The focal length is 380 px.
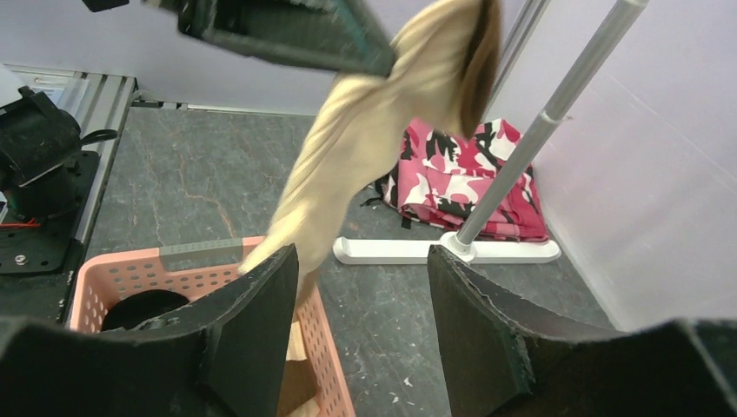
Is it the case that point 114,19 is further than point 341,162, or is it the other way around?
point 114,19

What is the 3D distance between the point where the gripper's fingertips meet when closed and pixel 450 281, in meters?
0.048

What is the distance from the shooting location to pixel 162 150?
22.49 inches

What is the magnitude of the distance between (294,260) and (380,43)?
9.3cm

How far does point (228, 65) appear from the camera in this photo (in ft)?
2.275

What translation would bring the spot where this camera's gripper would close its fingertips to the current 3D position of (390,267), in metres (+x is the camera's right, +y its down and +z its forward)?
(0.035, 0.064, 0.381)

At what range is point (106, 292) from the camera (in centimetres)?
36.4

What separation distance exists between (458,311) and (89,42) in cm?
76.7

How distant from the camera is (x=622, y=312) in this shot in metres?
0.572

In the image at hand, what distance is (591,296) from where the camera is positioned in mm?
589

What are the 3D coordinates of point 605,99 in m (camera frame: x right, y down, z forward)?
(0.388, -0.180, 0.606)

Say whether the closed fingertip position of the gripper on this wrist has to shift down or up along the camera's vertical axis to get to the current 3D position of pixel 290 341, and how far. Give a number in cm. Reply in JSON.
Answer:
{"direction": "down", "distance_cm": 12.8}

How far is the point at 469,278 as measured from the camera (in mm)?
105

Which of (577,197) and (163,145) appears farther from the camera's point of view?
(577,197)

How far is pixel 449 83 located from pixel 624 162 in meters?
0.549

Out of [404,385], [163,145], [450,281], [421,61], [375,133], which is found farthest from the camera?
[163,145]

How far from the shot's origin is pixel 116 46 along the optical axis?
62.7 cm

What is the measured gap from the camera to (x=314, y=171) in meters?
0.177

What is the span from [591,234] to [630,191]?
3.75 inches

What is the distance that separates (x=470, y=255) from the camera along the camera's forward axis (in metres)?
0.544

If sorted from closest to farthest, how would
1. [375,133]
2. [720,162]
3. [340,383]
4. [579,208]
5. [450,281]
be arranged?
[450,281] < [375,133] < [340,383] < [720,162] < [579,208]

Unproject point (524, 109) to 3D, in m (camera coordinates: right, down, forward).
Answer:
(0.327, -0.209, 0.774)

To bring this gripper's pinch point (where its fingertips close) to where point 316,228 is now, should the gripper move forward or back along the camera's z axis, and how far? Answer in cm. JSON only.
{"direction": "forward", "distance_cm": 4.7}

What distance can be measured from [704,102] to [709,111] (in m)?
0.013

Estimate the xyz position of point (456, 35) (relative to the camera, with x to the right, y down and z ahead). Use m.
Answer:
(0.036, -0.070, 0.150)

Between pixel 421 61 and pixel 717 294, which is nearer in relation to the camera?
pixel 421 61

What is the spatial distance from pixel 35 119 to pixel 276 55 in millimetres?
356
